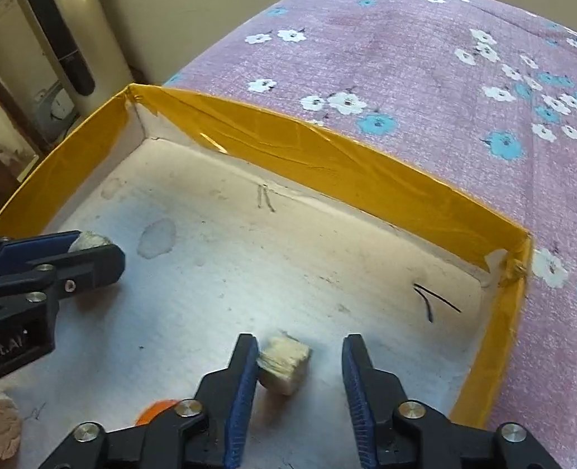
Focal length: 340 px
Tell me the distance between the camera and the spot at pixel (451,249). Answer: about 5.4 inches
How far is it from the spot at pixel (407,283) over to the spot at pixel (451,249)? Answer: about 1.0 inches
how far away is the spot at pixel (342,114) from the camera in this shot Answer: about 8.4 inches
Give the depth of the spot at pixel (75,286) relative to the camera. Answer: about 4.6 inches
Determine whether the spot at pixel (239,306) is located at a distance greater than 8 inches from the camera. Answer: no
